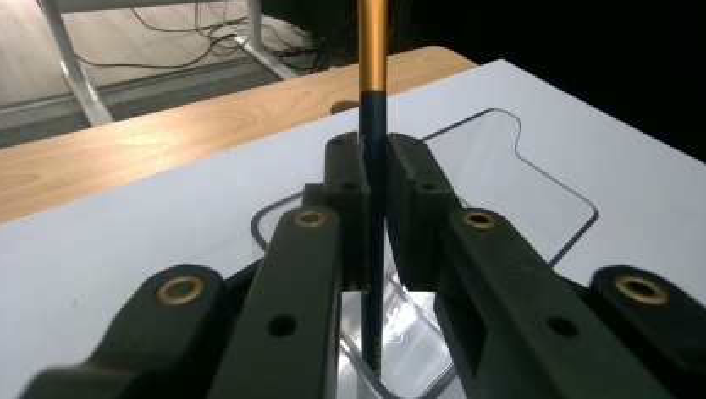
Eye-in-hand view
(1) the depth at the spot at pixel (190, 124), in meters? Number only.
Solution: 0.317
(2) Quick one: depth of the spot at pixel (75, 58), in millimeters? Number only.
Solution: 1335
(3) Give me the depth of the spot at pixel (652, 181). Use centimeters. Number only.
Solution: 33.4
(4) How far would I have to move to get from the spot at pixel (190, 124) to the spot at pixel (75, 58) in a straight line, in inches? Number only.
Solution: 55.9
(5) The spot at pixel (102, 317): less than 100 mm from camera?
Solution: nope
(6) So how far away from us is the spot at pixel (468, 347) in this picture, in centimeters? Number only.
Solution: 7.4
